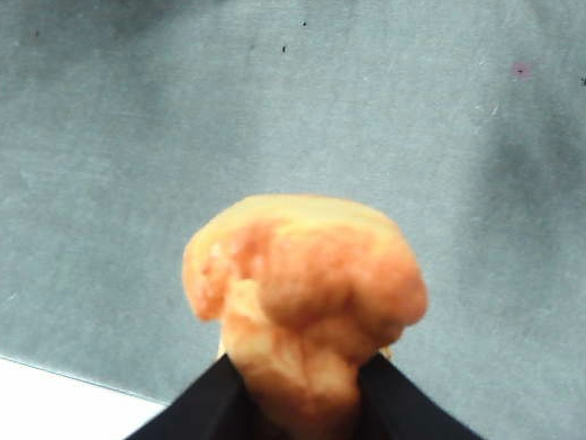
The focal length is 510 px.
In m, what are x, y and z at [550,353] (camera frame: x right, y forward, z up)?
(0.147, 0.289, -0.077)

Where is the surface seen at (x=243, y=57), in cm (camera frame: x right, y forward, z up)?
(-3.6, 36.8, 11.7)

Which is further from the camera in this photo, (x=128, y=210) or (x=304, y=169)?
(x=128, y=210)

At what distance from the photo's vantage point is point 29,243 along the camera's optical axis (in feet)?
1.321

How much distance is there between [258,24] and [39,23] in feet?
0.633

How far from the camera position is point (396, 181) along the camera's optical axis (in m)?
0.326

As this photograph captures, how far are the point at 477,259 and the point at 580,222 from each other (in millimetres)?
61

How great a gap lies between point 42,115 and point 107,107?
0.060 m

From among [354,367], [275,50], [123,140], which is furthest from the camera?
[123,140]

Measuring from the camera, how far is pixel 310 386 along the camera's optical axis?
0.087 meters

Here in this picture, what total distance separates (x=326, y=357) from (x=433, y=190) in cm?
24.7

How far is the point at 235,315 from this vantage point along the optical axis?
0.300 feet

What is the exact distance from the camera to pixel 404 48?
33.4 centimetres

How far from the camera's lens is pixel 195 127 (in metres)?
0.373

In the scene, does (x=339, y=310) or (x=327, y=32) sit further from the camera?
(x=327, y=32)

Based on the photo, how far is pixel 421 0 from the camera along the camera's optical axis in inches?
13.18

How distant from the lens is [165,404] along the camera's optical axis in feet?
1.162

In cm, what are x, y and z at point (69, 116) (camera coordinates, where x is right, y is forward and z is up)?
(-17.7, 40.5, 8.2)

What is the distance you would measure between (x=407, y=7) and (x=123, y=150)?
0.228 metres

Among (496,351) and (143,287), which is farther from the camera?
(143,287)

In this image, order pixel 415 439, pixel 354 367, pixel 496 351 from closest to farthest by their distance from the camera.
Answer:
1. pixel 415 439
2. pixel 354 367
3. pixel 496 351

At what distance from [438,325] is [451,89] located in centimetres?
14.9

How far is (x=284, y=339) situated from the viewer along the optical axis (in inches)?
3.46
